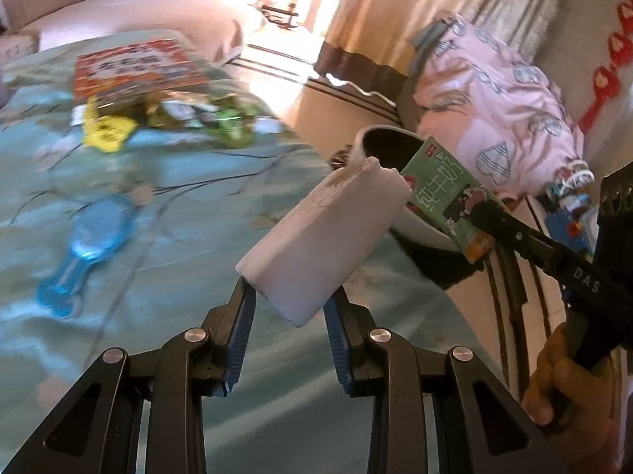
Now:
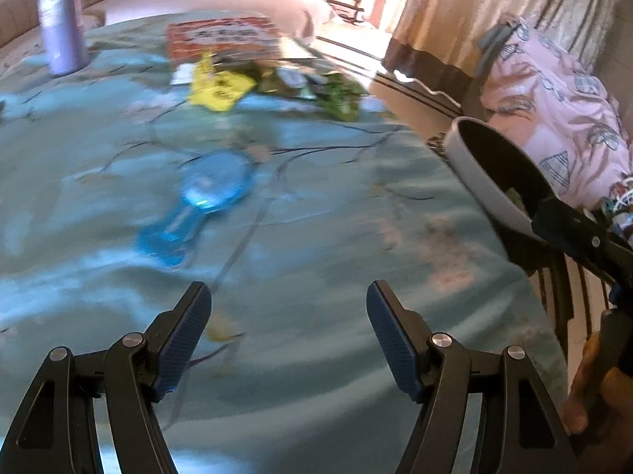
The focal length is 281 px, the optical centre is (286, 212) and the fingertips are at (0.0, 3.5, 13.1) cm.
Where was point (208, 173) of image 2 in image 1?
[90, 225]
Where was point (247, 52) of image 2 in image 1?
[143, 84]
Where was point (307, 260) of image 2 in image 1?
[184, 303]
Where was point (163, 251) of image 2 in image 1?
[56, 303]
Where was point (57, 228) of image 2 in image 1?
out of view
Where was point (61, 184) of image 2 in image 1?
out of view
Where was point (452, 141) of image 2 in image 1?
[356, 154]
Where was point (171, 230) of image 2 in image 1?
[61, 283]
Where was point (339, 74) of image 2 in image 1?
[233, 97]
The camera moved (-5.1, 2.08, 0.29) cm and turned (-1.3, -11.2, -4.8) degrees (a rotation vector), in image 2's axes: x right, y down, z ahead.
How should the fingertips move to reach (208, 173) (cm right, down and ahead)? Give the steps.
In image 1: (90, 225)
Lens distortion: too large to triangulate
Depth by eye ≈ 18.3 cm
Right of the camera = (x - centre x) * depth / focal length = (208 - 286) * 18.3 / 281 = -5.1 cm
Down from the camera = (y - centre y) * depth / focal length = (173 - 212) * 18.3 / 281 = -2.5 cm
Offset = (right, down, depth) - fingertips = (-5.1, -2.5, 18.3) - (0.0, 3.5, 13.1) = (-5.1, -6.0, 5.2) cm
Between the fingers? no
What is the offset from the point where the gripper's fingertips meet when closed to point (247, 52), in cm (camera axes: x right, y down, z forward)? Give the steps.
In image 1: (143, 84)
Lens distortion: too large to triangulate
Depth by eye ≈ 27.8 cm
Right of the camera ≈ -4.4 cm
Down from the camera ≈ -18.1 cm
Offset = (right, down, depth) - fingertips = (-4.4, -18.1, 27.8) - (0.0, 3.5, 13.1) = (-4.4, -21.6, 14.7) cm
Between the fingers? no
